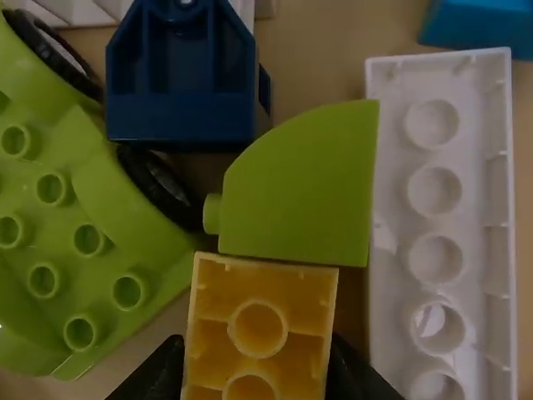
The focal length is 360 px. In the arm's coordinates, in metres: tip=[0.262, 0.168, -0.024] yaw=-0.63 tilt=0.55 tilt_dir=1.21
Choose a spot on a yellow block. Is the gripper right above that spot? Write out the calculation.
Yellow block: at (263, 274)
Going straight down, the gripper lands at: (253, 354)
Offset right in the image ≈ 0.006 m
Offset up in the image ≈ 0.023 m
Image right, in the arm's axes = (cos(yaw), sin(yaw)) = (cos(-0.63), sin(-0.63)) = (0.808, -0.589)
Image up, in the arm's axes = (-sin(yaw), cos(yaw)) = (0.589, 0.808)
Move = offset right * image right + offset up * image up = 0.006 * (0.808, -0.589) + 0.023 * (0.589, 0.808) = (0.018, 0.015) m
Goal = tip + move = (0.262, 0.168) + (0.018, 0.015) = (0.280, 0.183) m
Length of the move = sqrt(0.018^2 + 0.015^2) = 0.023 m
Lined up (within 0.02 m)? 0.023 >= 0.02, so no
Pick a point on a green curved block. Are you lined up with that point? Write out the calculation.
Green curved block: at (303, 198)
Going straight down, the gripper lands at: (253, 354)
Offset right in the image ≈ 0.015 m
Offset up in the image ≈ 0.038 m
Image right, in the arm's axes = (cos(yaw), sin(yaw)) = (cos(-0.63), sin(-0.63)) = (0.808, -0.589)
Image up, in the arm's axes = (-sin(yaw), cos(yaw)) = (0.589, 0.808)
Move = offset right * image right + offset up * image up = 0.015 * (0.808, -0.589) + 0.038 * (0.589, 0.808) = (0.035, 0.022) m
Goal = tip + move = (0.262, 0.168) + (0.035, 0.022) = (0.297, 0.190) m
Length of the move = sqrt(0.035^2 + 0.022^2) = 0.041 m
Lined up (within 0.02 m)? 0.041 >= 0.02, so no
